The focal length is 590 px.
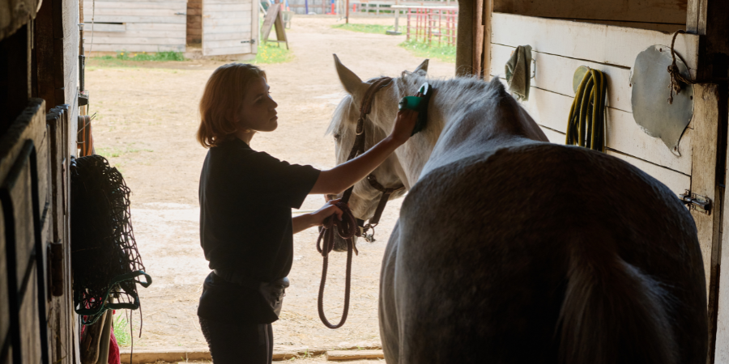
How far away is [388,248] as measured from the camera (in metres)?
1.48

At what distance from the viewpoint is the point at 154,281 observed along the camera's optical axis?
174 inches

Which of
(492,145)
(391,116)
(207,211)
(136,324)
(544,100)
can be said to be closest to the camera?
(492,145)

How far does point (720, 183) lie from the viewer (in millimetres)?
1981

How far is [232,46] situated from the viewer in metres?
14.7

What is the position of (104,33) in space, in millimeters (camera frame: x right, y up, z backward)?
(-6235, 3559, -14156)

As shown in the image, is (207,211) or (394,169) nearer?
(207,211)

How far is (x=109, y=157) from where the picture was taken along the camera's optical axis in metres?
7.18

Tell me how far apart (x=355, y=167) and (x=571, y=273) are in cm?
99

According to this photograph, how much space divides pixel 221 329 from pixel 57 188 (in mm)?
633

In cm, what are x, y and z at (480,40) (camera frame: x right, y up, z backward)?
(77, 93, -390)

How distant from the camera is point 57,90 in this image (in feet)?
5.78

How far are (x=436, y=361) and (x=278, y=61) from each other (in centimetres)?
1428

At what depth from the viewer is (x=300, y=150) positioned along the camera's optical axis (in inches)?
304

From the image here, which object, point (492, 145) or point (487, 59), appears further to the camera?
point (487, 59)

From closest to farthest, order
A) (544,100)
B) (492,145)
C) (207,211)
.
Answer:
(492,145), (207,211), (544,100)

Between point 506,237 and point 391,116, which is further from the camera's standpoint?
point 391,116

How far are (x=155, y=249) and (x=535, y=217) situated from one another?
14.4ft

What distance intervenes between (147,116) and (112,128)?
0.84m

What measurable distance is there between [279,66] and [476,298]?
13.6 meters

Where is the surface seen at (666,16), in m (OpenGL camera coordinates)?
(1.85, 1.01, -3.62)

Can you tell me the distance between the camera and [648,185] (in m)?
1.17

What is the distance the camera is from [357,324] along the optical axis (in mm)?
3988
